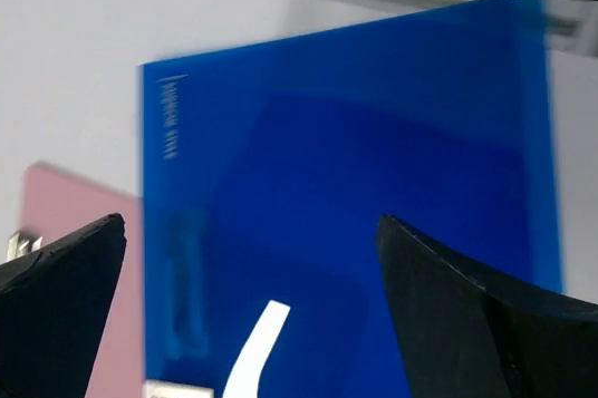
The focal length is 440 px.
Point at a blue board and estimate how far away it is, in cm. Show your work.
Position in the image: (344, 184)
Edge pixels: (144, 240), (558, 213)
Size in the image = √((558 − 144)² + (240 − 213)²) = 415 px
Real size ≈ 24.3 cm
Distance = focal length × real size ÷ size in the image = 440 × 24.3 ÷ 415 = 25.8 cm
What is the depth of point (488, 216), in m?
0.216
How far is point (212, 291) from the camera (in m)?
0.279
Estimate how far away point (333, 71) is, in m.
0.252
